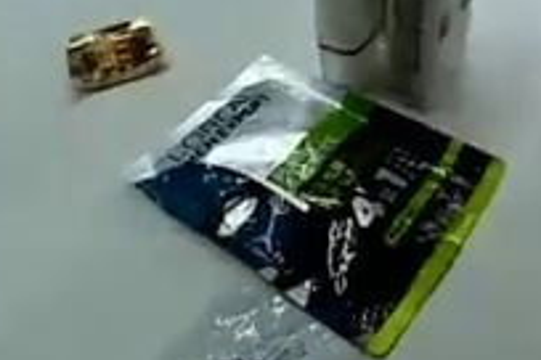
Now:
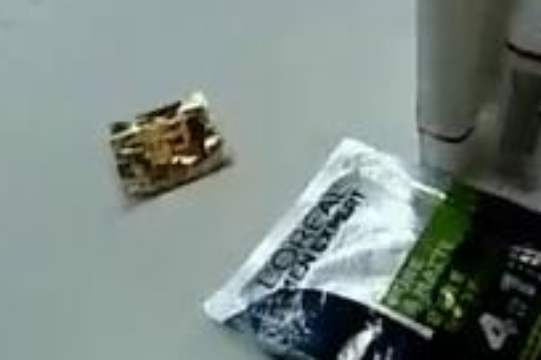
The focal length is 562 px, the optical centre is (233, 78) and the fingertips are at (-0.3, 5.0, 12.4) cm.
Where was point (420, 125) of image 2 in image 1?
[319, 42]
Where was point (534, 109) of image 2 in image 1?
[414, 28]
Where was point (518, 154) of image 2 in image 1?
[406, 73]
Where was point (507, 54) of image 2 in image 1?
out of view
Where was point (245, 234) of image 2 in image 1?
[167, 121]
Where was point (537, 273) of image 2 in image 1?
[410, 172]
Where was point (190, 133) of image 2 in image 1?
[135, 46]
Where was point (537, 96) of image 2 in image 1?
[414, 14]
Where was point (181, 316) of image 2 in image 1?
[102, 182]
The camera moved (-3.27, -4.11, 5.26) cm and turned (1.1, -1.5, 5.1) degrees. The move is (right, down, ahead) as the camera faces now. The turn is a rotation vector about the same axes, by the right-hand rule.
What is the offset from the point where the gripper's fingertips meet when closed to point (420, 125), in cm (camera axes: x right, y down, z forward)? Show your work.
In image 1: (319, 42)
Lens distortion: too large to triangulate
Estimated depth ≈ 24.4 cm
Right of the camera ≈ 8.4 cm
Down from the camera ≈ 2.1 cm
From the fingertips = (right, down, depth) - fingertips = (8.4, 2.1, 24.4) - (-0.3, 5.0, 12.4) = (8.7, -2.9, 12.0) cm
Between the fingers? no
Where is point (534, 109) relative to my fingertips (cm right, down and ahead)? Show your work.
In image 1: (414, 28)
Lens distortion: too large to triangulate
Estimated depth ≈ 20.9 cm
Right of the camera ≈ 12.5 cm
Down from the camera ≈ 1.3 cm
From the fingertips = (right, down, depth) - fingertips = (12.5, 1.3, 20.9) - (-0.3, 5.0, 12.4) = (12.8, -3.7, 8.5) cm
Between the fingers? no
